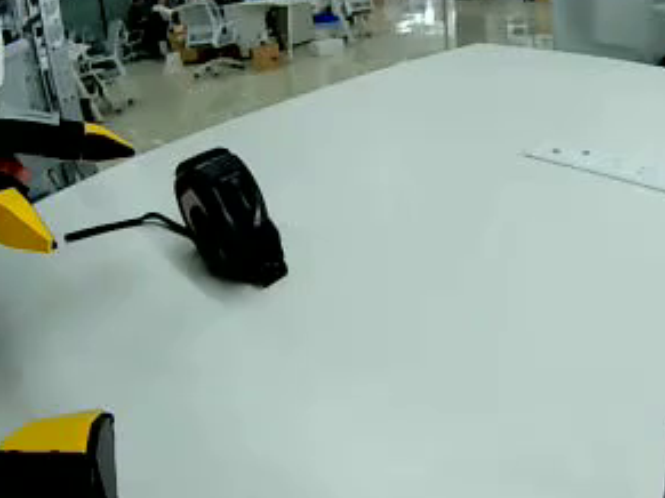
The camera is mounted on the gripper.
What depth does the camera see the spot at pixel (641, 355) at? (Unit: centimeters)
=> 22.7
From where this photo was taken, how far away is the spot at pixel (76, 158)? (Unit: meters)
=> 0.314
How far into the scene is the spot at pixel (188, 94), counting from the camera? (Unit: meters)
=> 4.067
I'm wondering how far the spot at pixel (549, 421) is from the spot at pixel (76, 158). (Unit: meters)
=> 0.342
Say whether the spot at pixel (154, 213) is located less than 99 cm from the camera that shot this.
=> yep
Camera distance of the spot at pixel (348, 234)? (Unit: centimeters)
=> 38.4
